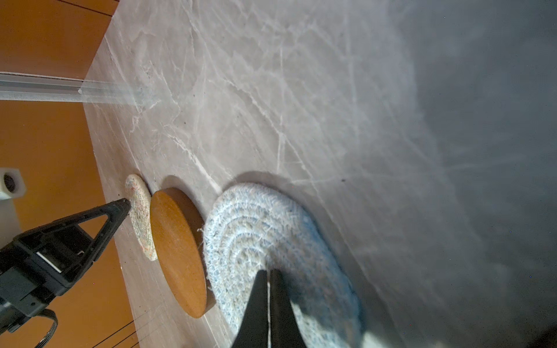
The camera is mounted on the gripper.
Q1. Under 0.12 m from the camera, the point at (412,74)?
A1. yes

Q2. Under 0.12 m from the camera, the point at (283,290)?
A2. yes

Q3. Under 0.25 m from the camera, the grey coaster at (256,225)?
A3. yes

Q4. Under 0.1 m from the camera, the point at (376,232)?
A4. yes

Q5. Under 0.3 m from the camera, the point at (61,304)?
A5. no

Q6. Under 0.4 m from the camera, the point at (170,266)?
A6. yes

